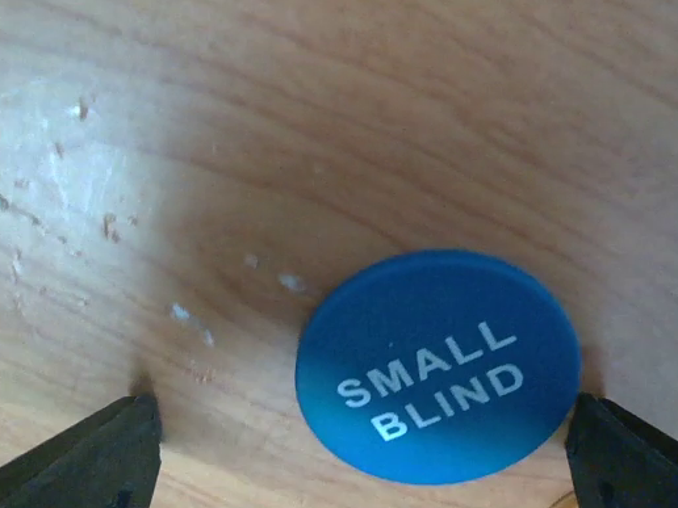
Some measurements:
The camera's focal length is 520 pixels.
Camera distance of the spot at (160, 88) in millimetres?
71 mm
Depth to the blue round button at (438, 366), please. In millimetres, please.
85 mm
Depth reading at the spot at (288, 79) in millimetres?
70 mm
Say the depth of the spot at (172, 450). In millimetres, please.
103 mm
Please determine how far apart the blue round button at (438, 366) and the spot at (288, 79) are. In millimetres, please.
51 mm
